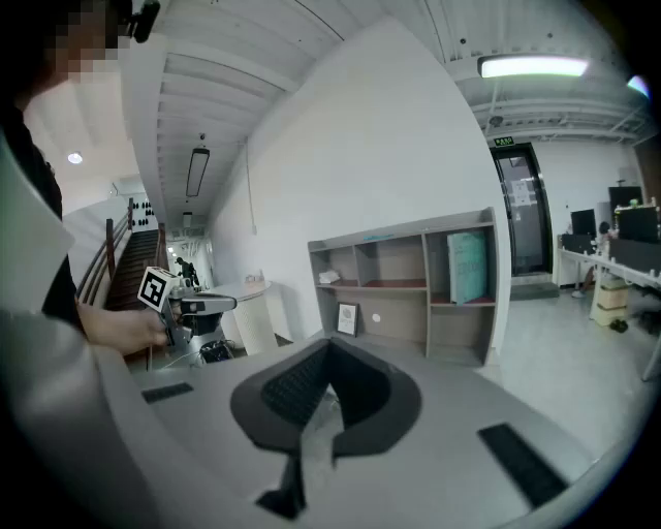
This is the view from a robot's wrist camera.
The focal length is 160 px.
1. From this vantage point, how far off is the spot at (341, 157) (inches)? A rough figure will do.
31 inches
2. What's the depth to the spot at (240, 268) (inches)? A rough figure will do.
85 inches
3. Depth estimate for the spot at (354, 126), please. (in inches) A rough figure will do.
27 inches
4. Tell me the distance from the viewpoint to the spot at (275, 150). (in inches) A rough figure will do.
46 inches
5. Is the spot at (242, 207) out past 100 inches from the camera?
nope
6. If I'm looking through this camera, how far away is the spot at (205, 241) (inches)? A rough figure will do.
163 inches
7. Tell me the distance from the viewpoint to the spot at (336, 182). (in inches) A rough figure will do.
33 inches
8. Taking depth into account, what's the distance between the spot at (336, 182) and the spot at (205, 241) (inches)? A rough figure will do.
205 inches
